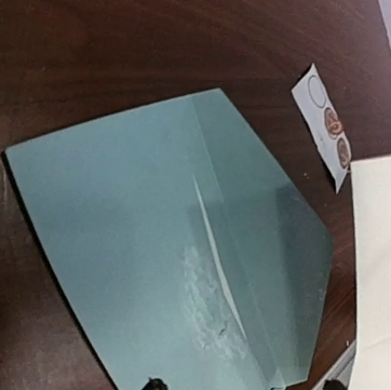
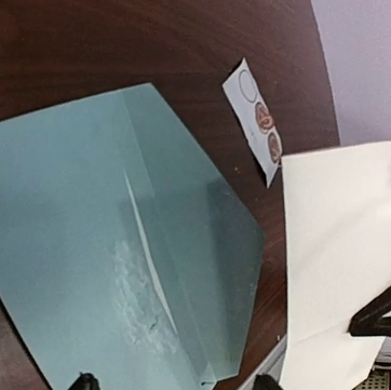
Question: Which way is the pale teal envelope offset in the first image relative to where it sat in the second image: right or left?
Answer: Right.

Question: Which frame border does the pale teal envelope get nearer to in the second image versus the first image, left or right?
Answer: Left.

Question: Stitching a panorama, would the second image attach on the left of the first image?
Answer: No.

